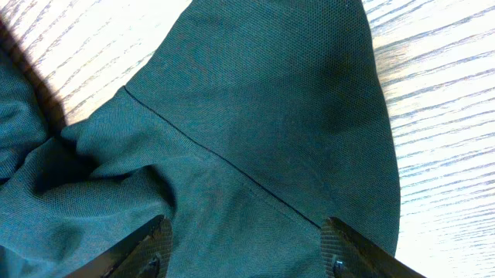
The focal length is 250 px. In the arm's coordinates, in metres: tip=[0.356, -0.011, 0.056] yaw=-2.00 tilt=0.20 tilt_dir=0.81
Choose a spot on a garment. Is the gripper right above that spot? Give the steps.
Garment: pixel (237, 144)
Going straight down, the gripper lands at: (265, 160)
Error right in the picture ≈ -0.016 m
Error up in the picture ≈ 0.009 m
Picture right, in the arm's axes = (cos(yaw), sin(yaw)) = (cos(-2.00), sin(-2.00)) = (-0.416, -0.909)
Picture up, in the arm's axes = (-sin(yaw), cos(yaw)) = (0.909, -0.416)
Move = error right × picture right + error up × picture up = -0.016 × (-0.416, -0.909) + 0.009 × (0.909, -0.416) = (0.015, 0.011) m
Target = tip + move = (0.356, -0.011) + (0.015, 0.011) = (0.371, 0.000) m
Distance to move = √(0.015² + 0.011²) = 0.019 m
Lined up (within 0.02 m)? 0.019 < 0.02, so yes
